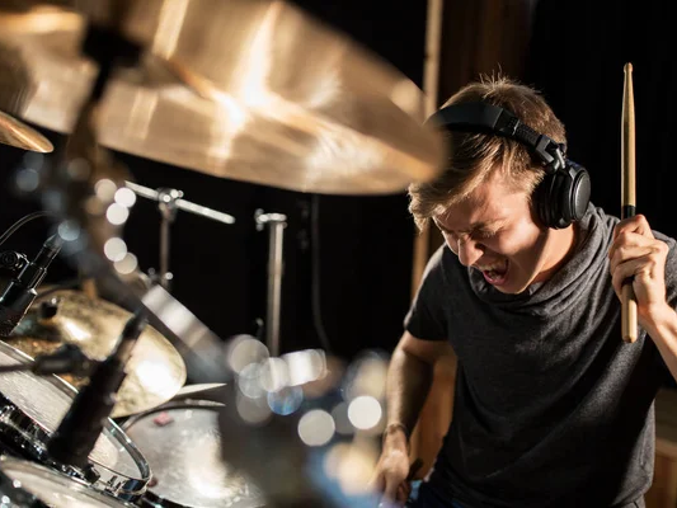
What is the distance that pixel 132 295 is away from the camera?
0.50 metres

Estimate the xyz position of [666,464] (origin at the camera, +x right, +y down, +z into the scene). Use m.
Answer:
(0.81, 0.52, 1.54)

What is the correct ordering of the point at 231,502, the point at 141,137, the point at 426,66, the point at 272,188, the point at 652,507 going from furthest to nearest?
the point at 272,188, the point at 426,66, the point at 652,507, the point at 231,502, the point at 141,137

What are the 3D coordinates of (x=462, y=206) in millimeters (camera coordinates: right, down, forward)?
(201, -77, 1011)

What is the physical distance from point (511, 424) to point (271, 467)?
46 centimetres

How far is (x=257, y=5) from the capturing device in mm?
446

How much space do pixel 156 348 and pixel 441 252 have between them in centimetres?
62

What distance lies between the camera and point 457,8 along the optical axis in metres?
2.04

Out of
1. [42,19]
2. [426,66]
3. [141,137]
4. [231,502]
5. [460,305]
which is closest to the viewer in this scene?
[42,19]

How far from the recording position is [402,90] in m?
0.55

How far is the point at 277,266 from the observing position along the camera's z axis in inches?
83.7

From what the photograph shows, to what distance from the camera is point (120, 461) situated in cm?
85

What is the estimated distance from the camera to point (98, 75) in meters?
0.52

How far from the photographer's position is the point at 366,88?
531 millimetres

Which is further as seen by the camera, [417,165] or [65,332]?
[65,332]

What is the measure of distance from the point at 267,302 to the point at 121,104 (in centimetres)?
185

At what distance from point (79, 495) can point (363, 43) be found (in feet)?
7.29

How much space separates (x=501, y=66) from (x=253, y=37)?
165cm

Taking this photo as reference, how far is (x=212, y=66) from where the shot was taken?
1.65 feet

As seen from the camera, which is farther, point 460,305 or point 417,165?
point 460,305

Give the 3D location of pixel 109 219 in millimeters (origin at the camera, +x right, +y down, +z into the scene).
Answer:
(-179, -27, 490)

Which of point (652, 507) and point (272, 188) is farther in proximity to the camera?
point (272, 188)

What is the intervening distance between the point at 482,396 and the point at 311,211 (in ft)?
4.45
